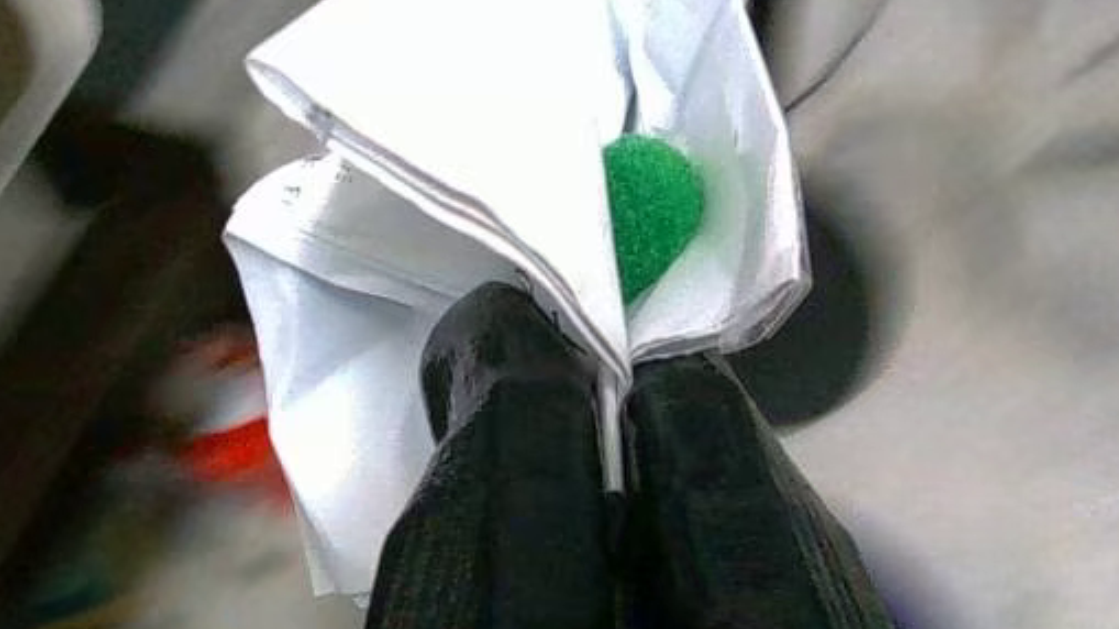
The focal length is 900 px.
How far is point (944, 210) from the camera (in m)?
0.90
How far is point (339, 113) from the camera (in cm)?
8.6
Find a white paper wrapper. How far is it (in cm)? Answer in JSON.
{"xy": [462, 80], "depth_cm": 9.1}
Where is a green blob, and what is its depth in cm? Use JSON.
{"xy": [654, 183], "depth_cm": 10.2}
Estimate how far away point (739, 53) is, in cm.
10.5
